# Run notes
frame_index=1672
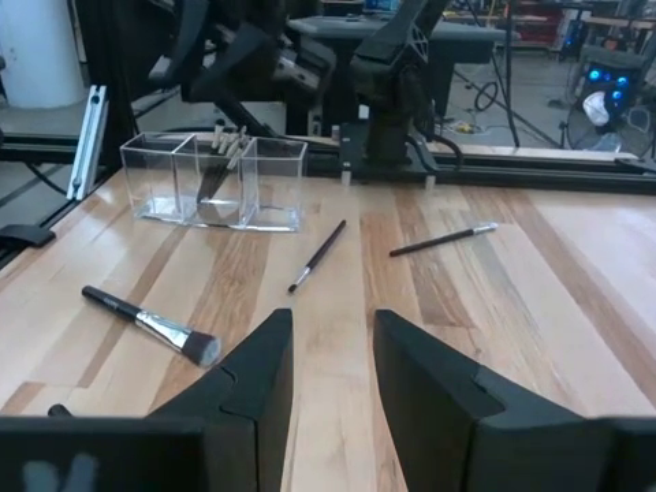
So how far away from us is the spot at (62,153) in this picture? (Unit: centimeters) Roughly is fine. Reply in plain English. The spot at (62,153) sits about 58 centimeters away.
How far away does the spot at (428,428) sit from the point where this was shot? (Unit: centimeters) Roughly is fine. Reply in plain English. 7 centimeters from the camera.
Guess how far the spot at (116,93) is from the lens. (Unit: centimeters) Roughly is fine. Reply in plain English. Around 54 centimeters.
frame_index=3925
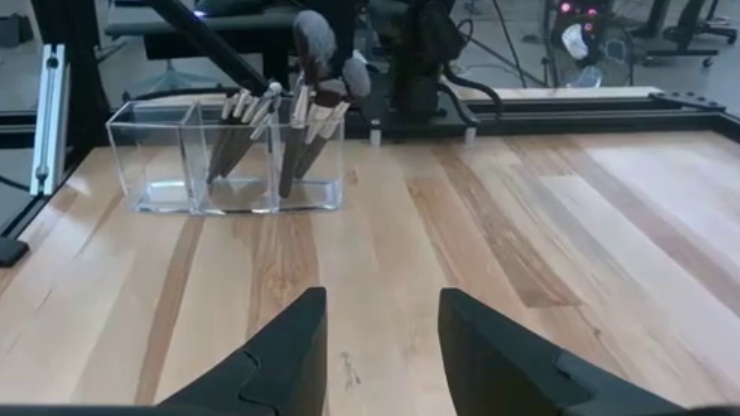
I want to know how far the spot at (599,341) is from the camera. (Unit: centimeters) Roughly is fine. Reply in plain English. 29 centimeters.
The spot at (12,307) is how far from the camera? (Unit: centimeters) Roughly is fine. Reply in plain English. Approximately 29 centimeters.
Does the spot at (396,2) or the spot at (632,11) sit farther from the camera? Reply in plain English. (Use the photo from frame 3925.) It's the spot at (632,11).
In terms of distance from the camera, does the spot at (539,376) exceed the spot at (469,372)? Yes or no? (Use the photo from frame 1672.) Yes
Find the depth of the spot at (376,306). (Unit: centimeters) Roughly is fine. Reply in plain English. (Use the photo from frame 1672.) I'd estimate 36 centimeters.
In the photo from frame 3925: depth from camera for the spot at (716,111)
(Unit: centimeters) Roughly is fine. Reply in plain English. Close to 61 centimeters.
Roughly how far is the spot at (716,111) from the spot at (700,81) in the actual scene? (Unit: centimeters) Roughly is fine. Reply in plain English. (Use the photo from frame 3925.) roughly 379 centimeters
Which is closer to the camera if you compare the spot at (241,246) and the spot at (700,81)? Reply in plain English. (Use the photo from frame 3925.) The spot at (241,246), by the look of it.
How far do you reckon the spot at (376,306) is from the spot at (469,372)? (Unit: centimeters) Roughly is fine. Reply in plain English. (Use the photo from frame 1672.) The distance is about 29 centimeters.
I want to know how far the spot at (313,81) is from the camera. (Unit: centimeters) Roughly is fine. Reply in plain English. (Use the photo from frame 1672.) It's 37 centimeters away.
